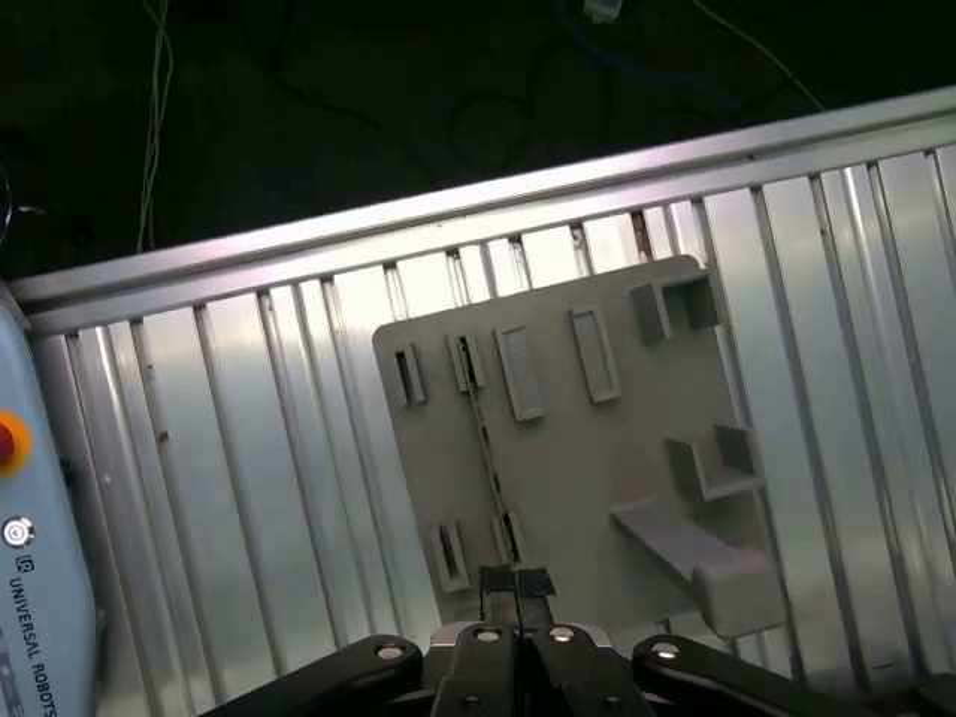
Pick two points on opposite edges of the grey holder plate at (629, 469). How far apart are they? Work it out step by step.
Real size ≈ 21.8 cm
Edges: (540, 290), (621, 632)
Size in pixels = √((621 - 540)² + (632 - 290)²) = 351 px
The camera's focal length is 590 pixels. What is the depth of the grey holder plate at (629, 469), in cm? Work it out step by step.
Distance from the camera = focal length × real size / size in pixels = 590 × 21.8 / 351 = 36.6 cm
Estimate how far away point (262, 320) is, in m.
0.366
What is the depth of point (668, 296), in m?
0.366
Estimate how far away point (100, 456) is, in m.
0.362
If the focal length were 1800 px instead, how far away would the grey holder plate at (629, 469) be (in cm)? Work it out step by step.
Distance from the camera = focal length × real size / size in pixels = 1800 × 21.8 / 351 = 111.8 cm
